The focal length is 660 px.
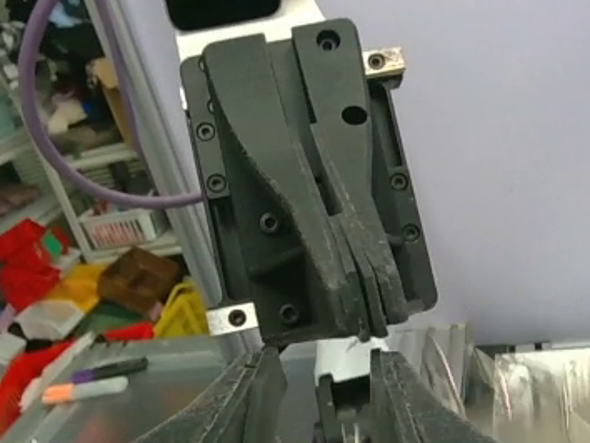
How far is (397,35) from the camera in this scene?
657 mm

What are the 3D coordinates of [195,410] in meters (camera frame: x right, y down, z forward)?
(-0.016, 0.030, 0.104)

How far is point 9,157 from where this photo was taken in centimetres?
263.3

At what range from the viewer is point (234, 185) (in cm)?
21.8

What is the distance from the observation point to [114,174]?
280.7 cm

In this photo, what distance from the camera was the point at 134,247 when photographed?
8.738ft

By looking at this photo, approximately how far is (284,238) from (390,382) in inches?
4.01

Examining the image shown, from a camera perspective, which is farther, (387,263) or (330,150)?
(330,150)

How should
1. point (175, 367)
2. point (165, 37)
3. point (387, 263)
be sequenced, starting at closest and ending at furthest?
point (387, 263) < point (165, 37) < point (175, 367)

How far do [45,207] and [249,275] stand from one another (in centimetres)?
285.1

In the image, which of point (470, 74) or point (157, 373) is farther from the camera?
point (157, 373)

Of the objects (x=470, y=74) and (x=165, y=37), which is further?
(x=165, y=37)

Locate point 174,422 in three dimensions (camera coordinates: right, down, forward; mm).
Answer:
(-19, 31, 100)

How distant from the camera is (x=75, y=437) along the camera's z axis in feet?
2.633

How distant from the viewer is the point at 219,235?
8.97 inches

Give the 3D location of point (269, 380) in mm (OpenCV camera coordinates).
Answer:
(-5, 32, 131)

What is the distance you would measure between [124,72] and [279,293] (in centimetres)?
57.3

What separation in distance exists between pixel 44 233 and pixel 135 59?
2.113 meters

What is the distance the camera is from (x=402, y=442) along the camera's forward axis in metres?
0.088

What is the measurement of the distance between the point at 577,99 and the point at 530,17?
0.092 m

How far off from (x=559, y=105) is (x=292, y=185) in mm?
543

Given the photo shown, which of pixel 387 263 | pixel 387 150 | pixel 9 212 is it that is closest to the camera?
pixel 387 263

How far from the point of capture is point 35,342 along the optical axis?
233.7 centimetres
